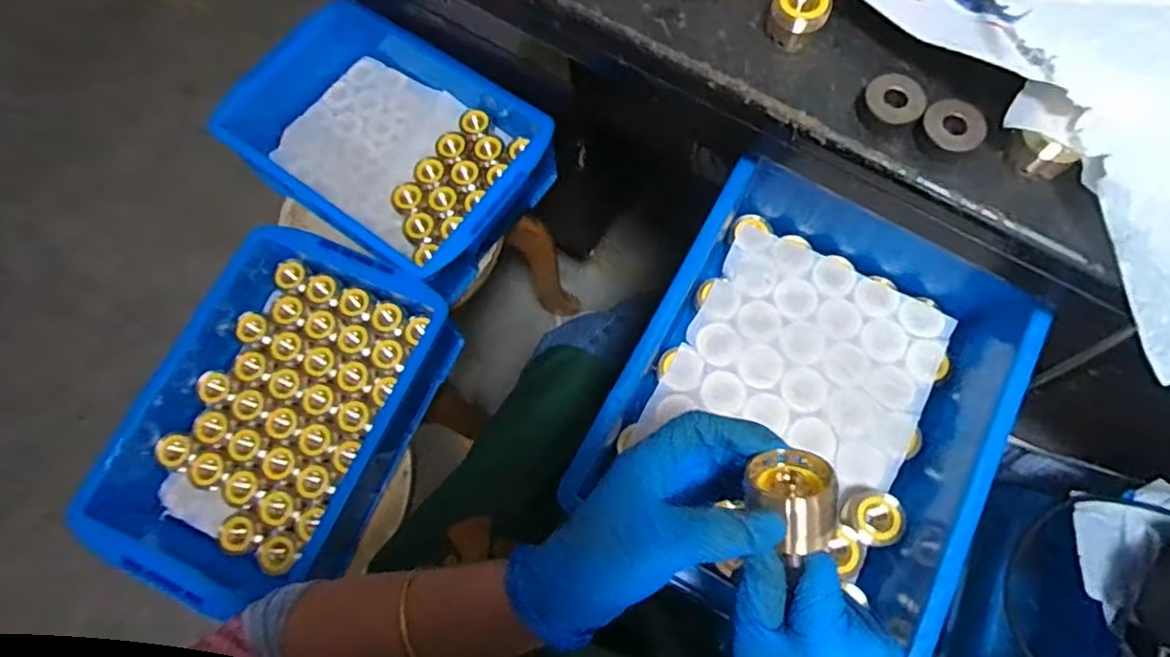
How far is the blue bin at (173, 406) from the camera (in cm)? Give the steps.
Endpoints: (374, 261), (172, 597)
Physical span ≈ 41.2 cm
Span in the image = √((374 − 172)² + (597 − 261)²) = 392 px
Focal length ≈ 620 px
Depth = focal length × physical span ÷ span in the image = 620 × 41.2 ÷ 392 = 65.2 cm
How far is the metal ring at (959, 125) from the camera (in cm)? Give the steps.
Endpoints: (922, 124), (988, 124)
Physical span ≈ 4.4 cm
Span in the image = 988 − 922 = 66 px
Depth = focal length × physical span ÷ span in the image = 620 × 4.4 ÷ 66 = 41.3 cm
